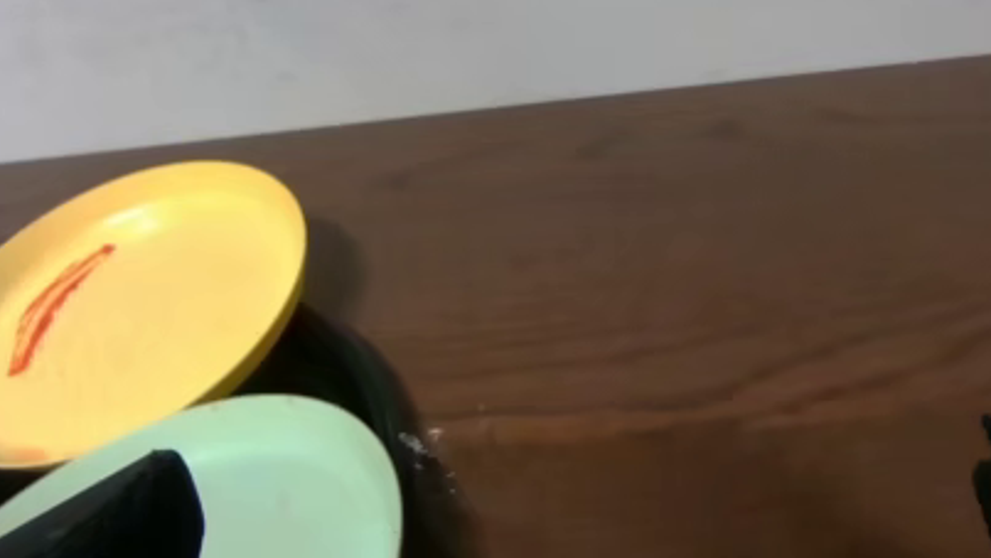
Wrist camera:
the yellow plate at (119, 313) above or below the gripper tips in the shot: Above.
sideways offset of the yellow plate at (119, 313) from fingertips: 22.4 centimetres to the left.
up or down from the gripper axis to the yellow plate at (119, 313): Down.
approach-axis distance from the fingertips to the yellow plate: 26.2 centimetres.
